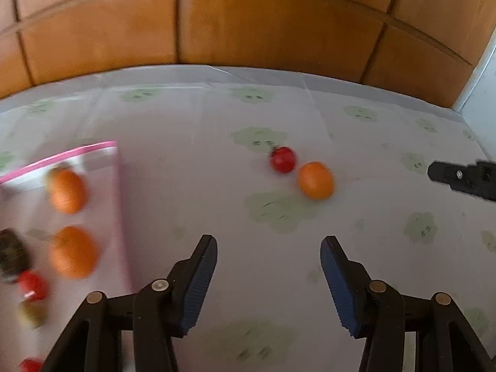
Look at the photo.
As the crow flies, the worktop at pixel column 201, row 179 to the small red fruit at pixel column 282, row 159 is 8.3 cm.
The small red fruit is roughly 2.9 cm across.
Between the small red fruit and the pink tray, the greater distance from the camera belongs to the small red fruit.
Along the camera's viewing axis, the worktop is 22.1 cm out.
